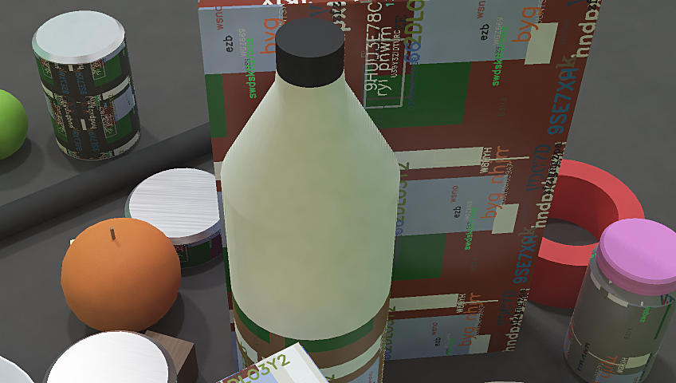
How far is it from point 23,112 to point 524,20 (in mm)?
486

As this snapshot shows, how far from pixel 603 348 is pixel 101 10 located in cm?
63.2

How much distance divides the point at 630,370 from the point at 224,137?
321 mm

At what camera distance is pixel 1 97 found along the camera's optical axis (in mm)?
770

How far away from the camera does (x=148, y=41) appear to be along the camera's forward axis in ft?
3.046

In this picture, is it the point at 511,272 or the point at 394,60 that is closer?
the point at 394,60

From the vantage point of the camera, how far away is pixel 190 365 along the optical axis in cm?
62.1

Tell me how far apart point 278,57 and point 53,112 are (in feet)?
1.413

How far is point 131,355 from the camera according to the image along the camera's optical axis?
1.695ft

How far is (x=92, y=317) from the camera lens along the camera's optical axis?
624mm

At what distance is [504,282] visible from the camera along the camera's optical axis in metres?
0.603

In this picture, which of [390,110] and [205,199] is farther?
[205,199]

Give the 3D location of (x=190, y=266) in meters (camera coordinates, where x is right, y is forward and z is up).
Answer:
(-0.113, 0.704, -0.058)

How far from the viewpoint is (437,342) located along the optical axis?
0.641 m

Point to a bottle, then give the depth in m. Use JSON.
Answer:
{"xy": [312, 215], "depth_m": 0.414}

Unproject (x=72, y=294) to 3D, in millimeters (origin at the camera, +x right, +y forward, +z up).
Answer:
(-180, 622, -70)

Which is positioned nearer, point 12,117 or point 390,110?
point 390,110

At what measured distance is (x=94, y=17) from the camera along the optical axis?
762mm
